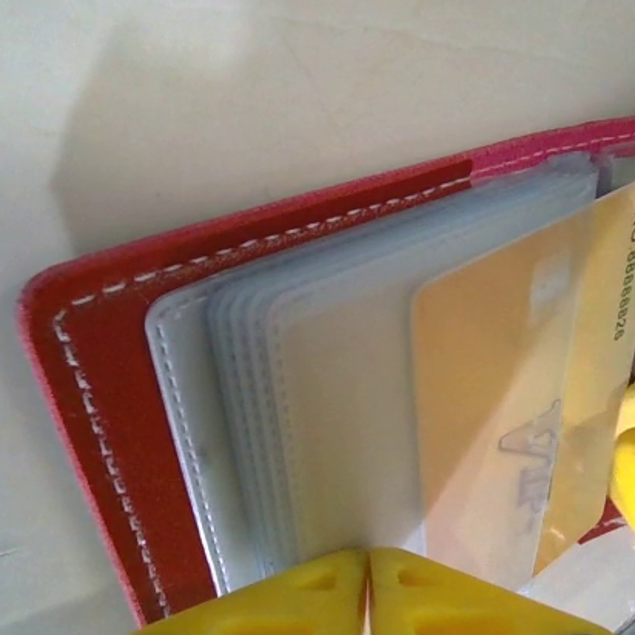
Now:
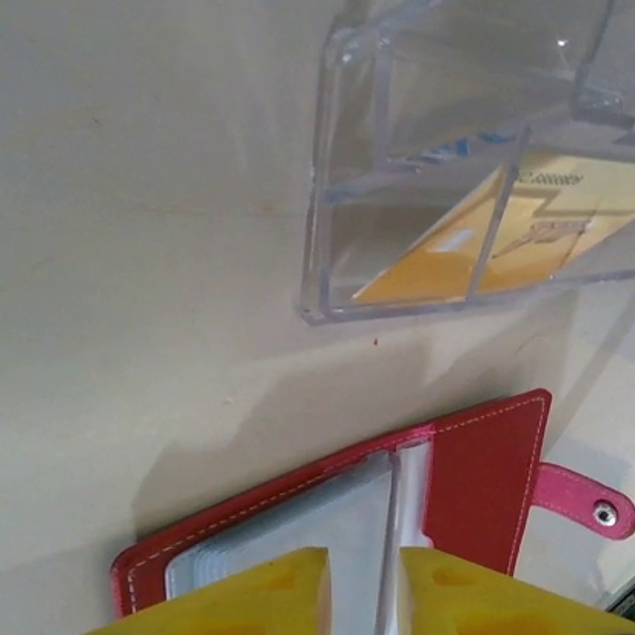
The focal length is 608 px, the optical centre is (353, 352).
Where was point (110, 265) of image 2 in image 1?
out of view
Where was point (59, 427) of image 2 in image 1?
out of view
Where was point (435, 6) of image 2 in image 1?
out of view
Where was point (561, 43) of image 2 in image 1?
out of view
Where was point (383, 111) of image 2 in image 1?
out of view
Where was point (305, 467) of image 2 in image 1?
[435, 160]
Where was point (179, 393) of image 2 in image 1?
out of view
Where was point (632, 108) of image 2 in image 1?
out of view
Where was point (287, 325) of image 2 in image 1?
out of view
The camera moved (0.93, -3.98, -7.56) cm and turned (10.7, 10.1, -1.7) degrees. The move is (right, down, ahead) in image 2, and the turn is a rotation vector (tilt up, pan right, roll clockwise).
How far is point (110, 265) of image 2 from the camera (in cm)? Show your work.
Match in image 1: out of view, so can't triangulate
Estimated depth ≈ 10.7 cm
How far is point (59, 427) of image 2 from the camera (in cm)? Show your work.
Match in image 1: out of view, so can't triangulate
Estimated depth ≈ 11.1 cm
